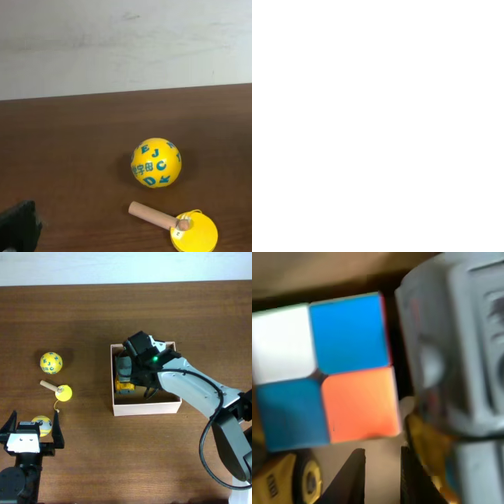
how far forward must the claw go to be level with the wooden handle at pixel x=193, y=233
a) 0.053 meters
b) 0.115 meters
b
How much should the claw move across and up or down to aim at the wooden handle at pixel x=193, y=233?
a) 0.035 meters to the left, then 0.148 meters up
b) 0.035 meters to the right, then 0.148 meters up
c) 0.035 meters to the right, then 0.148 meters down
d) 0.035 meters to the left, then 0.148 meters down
c
